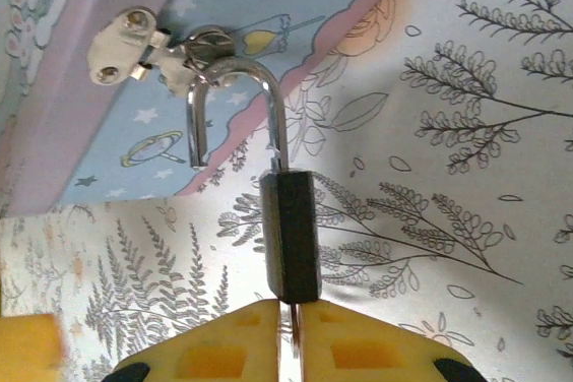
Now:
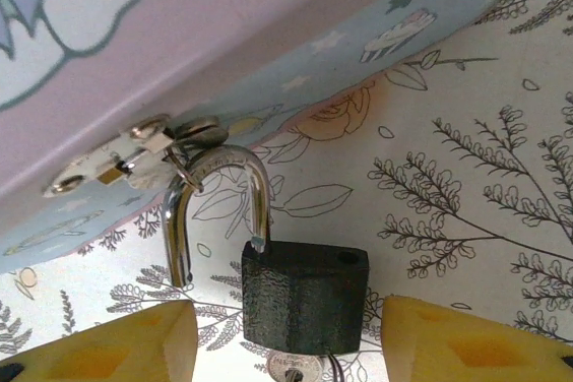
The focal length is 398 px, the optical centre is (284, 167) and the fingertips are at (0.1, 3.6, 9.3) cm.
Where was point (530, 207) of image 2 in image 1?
out of view
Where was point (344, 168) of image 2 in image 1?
[379, 75]
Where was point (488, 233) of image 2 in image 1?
[532, 110]
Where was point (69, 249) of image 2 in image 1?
[185, 182]
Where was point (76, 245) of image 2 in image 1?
[189, 178]
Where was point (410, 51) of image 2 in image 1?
out of view
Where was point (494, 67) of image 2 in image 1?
out of view
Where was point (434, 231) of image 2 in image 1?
[471, 119]
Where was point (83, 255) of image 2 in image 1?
[201, 193]
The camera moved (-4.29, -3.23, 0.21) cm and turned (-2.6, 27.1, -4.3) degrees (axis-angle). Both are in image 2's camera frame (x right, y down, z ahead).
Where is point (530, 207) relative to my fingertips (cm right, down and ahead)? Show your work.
Same point in image 1: out of view, so can't triangulate
Depth ≈ 10.1 cm
Right of the camera = (x - centre x) · depth / focal length = (530 - 284) · 10.1 / 398 = 6.2 cm
Down from the camera = (y - centre y) · depth / focal length = (207 - 167) · 10.1 / 398 = 1.0 cm
Offset = (right, down, depth) - fingertips = (6.2, 1.0, 10.1) - (0.1, 3.6, 9.3) = (6.1, -2.6, 0.8) cm
Between the fingers? no
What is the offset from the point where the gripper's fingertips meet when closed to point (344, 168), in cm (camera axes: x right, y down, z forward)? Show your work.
Same point in image 1: (379, 75)
Lens distortion: small
Without the rotation = (379, 75) rotated by (2.6, -27.1, 4.3) degrees = (195, 56)
Parallax in x = 195 - 344 = -149 px
Pixels from centre = 195 - 284 = -89 px
Depth = (focal length · move right - pixels from centre · move ahead) / parallax = (398 · (-4.29) - (-89) · 0.21) / (-149) = (-1707.42 - (-18.69)) / (-149) = -1688.73 / (-149) = 11.3 cm
Right of the camera = (x - centre x) · depth / focal length = (344 - 284) · 11.3 / 398 = 1.7 cm
Down from the camera = (y - centre y) · depth / focal length = (168 - 167) · 11.3 / 398 = 0.0 cm
Offset = (right, down, depth) - fingertips = (1.7, 0.0, 11.3) - (0.1, 3.6, 9.3) = (1.6, -3.6, 2.0) cm
Between the fingers? no
